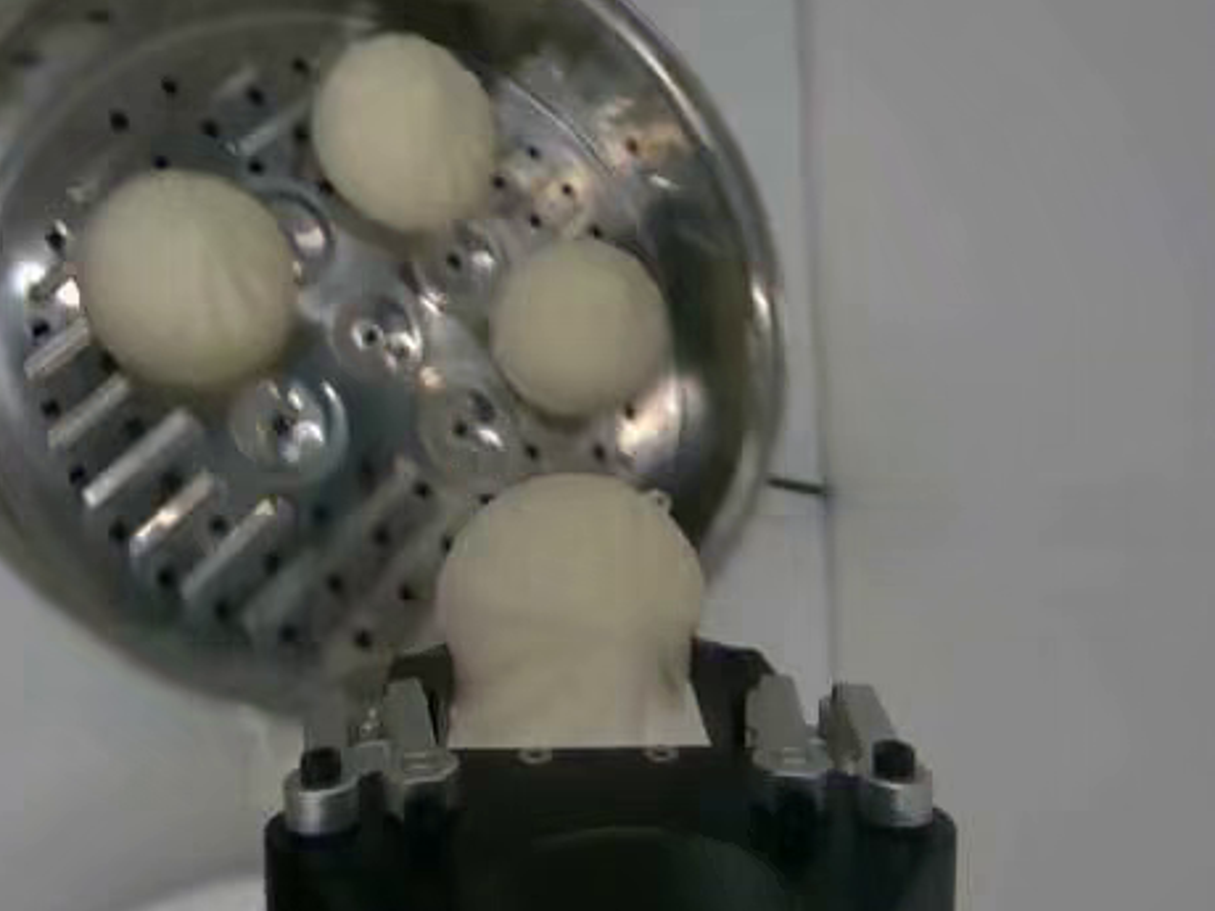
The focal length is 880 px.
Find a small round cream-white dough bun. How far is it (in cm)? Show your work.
Pixel: (405, 114)
Edges: (336, 63), (478, 205)
Apparent size = sqrt((478 - 336)^2 + (205 - 63)^2) = 201 px
Real size: about 7.6 cm
Depth = focal length * real size / apparent size = 880 * 7.6 / 201 = 33.3 cm
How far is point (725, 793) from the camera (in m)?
0.154
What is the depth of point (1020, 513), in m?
0.448
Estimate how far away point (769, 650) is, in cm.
55.4
